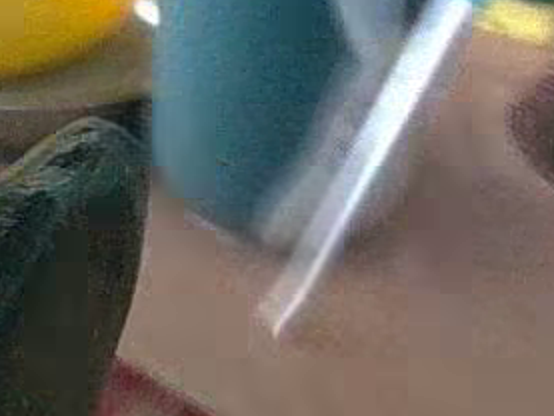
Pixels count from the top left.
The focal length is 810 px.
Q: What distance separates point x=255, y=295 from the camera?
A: approximately 22.0 centimeters
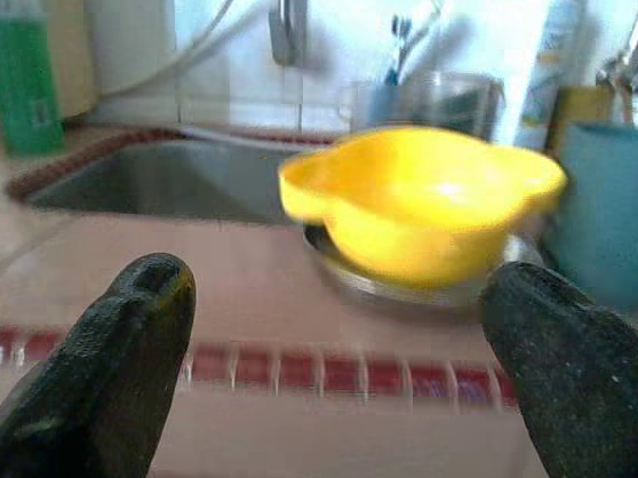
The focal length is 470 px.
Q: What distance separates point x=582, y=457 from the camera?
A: approximately 7.1 centimeters
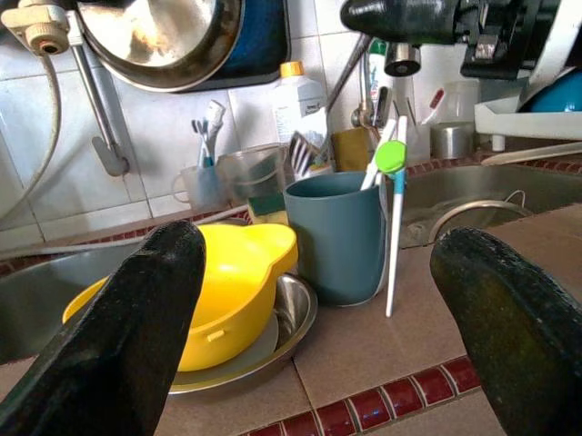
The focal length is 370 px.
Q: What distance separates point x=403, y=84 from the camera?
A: approximately 77.0 centimeters
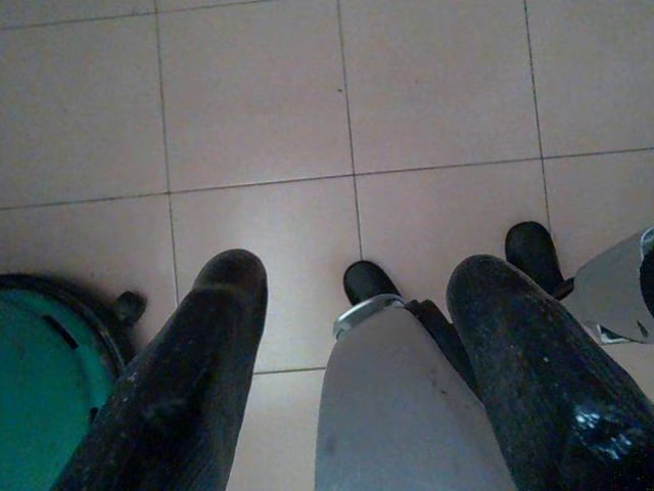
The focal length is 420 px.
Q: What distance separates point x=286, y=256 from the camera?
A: approximately 64.8 centimeters
